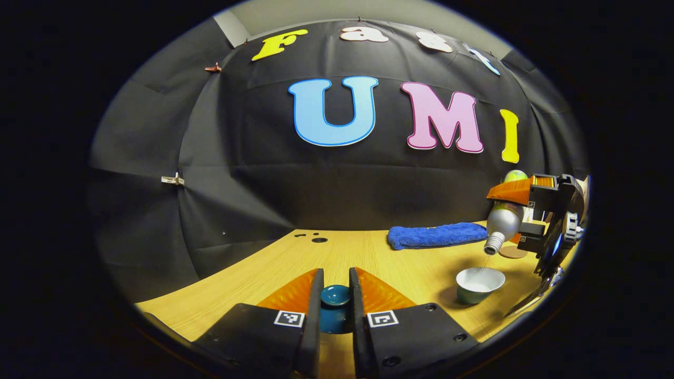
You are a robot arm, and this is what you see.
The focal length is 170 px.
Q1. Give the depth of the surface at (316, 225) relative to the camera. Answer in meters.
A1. About 0.678 m from the camera.

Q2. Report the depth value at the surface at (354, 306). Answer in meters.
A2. That's 0.078 m.

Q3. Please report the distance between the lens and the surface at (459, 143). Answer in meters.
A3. The camera is 0.513 m from the surface at (459, 143).

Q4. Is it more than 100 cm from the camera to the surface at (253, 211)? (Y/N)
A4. N.

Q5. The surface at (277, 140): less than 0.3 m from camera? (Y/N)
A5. N.

